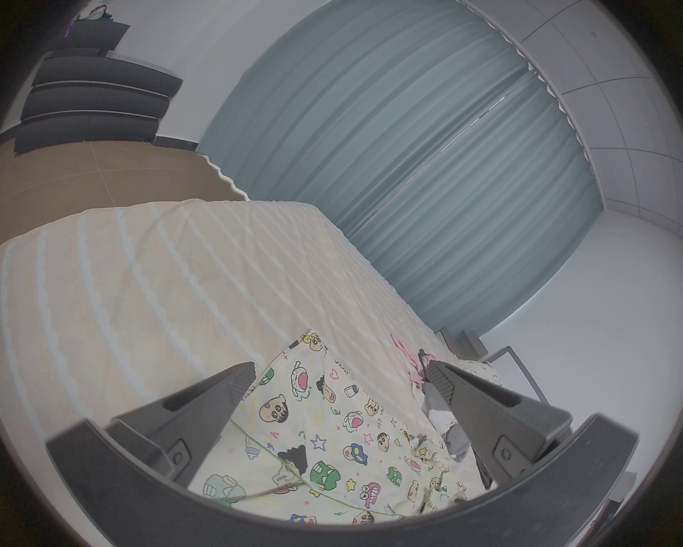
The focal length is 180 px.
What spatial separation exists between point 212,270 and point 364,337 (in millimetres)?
432

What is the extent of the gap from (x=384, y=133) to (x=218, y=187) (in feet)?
4.416

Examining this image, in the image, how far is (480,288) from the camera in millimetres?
1416

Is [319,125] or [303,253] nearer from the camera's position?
[303,253]

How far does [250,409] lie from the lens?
0.195m

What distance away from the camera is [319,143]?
1.195 metres

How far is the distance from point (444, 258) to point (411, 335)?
0.834 metres

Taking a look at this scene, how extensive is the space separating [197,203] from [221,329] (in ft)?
1.115

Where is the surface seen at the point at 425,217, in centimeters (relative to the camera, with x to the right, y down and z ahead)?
(64.6, -41.5, 128.3)

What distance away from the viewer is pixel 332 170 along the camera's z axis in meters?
1.260

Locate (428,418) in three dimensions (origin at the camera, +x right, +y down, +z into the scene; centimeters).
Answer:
(27.4, 45.0, 44.4)

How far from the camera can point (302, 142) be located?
1.208 meters

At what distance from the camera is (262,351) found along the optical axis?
274mm

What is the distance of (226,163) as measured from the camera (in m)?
1.335

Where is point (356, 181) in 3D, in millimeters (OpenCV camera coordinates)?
(123, -667, 1260)

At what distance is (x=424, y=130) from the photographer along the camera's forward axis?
103.5 centimetres

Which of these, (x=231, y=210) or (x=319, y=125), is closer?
(x=231, y=210)

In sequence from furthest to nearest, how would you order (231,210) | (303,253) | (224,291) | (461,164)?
(461,164), (303,253), (231,210), (224,291)

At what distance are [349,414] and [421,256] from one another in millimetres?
1331

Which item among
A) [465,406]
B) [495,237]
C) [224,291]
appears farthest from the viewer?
[495,237]

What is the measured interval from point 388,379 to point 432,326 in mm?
1412

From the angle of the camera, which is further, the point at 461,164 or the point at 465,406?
the point at 461,164

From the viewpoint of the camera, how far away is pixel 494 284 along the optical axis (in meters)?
1.376
